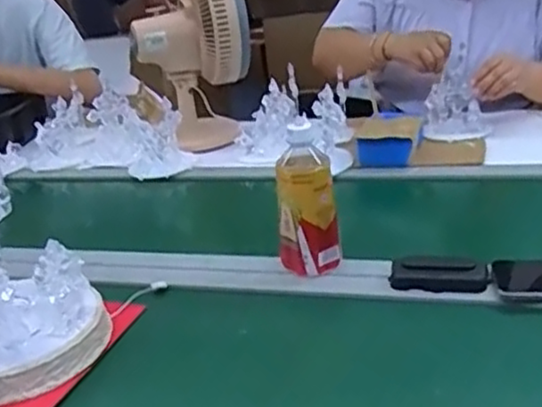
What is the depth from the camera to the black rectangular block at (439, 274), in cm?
78.1
